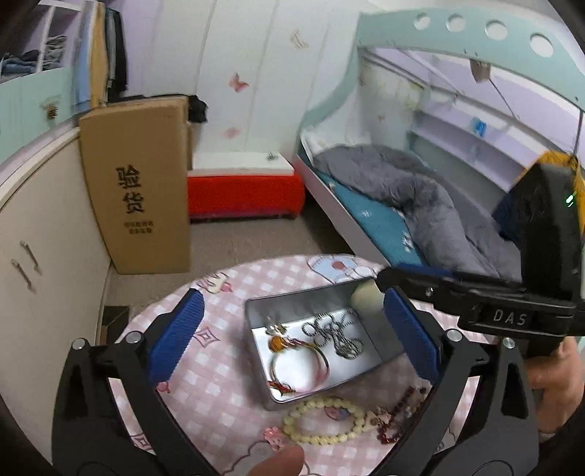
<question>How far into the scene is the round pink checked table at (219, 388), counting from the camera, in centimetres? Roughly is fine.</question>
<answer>~16 centimetres</answer>
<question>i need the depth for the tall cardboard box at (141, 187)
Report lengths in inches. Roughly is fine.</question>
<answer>~29 inches</answer>
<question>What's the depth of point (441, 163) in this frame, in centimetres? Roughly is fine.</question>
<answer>~166 centimetres</answer>
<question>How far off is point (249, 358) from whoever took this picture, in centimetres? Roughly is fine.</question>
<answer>~19 centimetres</answer>
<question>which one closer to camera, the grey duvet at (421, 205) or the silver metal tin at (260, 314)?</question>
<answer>the silver metal tin</answer>
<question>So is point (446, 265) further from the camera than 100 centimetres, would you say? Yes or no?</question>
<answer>no</answer>
